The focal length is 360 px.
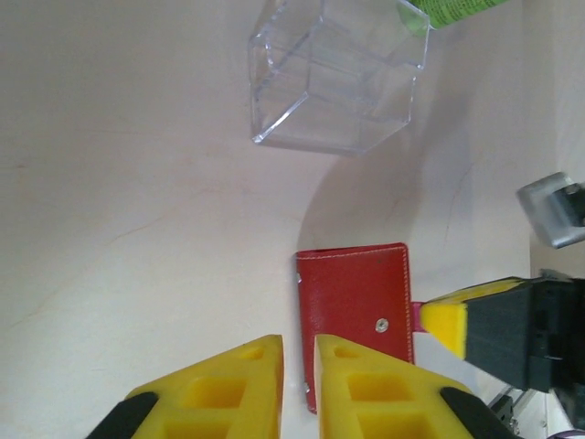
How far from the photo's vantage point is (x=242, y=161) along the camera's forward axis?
208 millimetres

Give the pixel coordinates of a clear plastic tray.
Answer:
(334, 78)

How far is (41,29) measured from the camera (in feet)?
0.47

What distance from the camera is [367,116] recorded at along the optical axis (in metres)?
0.29

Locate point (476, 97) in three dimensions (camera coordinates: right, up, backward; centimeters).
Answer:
(23.1, 15.3, -44.9)

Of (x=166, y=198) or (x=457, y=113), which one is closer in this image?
(x=166, y=198)

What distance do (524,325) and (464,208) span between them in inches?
9.44

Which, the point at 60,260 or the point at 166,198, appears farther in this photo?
the point at 166,198

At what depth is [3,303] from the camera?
0.13 m

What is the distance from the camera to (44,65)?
143mm

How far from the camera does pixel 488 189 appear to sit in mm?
468

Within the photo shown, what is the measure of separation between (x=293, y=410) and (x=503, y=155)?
46.3cm

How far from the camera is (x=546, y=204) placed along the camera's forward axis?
0.20 meters

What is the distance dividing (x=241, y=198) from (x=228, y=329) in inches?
2.92

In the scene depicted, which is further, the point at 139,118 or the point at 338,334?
the point at 338,334

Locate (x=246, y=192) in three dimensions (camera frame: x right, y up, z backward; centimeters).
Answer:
(-2.7, 1.5, -20.9)

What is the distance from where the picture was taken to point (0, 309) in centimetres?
13.3

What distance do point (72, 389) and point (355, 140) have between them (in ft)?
0.76
